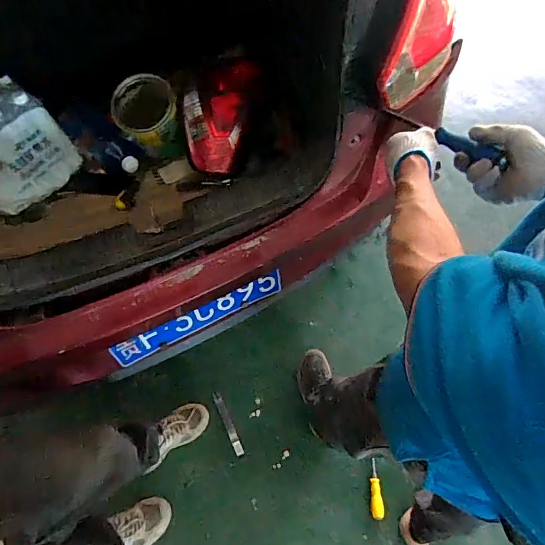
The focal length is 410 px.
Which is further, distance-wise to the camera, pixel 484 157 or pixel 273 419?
pixel 273 419

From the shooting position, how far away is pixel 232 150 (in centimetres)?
102.3

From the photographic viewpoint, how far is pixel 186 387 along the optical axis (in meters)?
1.347

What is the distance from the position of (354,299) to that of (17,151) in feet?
3.691

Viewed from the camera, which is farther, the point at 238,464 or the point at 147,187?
the point at 238,464

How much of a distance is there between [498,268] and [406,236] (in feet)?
0.536

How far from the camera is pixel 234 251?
0.869m

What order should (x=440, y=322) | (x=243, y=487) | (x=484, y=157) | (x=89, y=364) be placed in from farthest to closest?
(x=243, y=487)
(x=89, y=364)
(x=484, y=157)
(x=440, y=322)

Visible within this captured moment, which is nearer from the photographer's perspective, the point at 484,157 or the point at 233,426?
the point at 484,157

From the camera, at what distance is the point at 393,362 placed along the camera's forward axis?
597 mm

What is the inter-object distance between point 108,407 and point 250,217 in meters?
0.792

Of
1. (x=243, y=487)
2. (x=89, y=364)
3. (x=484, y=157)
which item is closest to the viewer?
(x=484, y=157)

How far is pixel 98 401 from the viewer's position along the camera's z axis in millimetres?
1244

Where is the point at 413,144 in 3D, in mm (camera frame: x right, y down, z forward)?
(199, -181, 584)

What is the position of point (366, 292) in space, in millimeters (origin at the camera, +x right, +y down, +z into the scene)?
(344, 74, 1517)

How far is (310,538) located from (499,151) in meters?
1.123

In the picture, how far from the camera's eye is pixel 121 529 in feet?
3.607

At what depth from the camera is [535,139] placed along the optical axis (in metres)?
0.542

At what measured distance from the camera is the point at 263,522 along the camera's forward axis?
1195 mm

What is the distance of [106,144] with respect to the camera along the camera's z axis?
1.122 metres

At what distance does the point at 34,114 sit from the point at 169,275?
556 mm

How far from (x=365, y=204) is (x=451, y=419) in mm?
772

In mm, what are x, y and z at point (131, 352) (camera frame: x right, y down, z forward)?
(-334, 191, 981)
